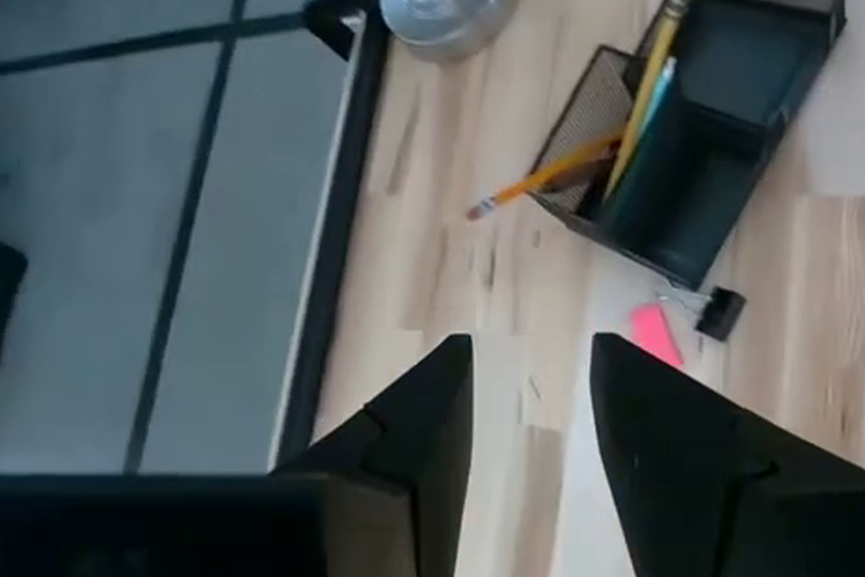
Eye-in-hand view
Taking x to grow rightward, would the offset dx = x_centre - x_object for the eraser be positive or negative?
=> Negative
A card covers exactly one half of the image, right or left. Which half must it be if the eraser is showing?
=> Left
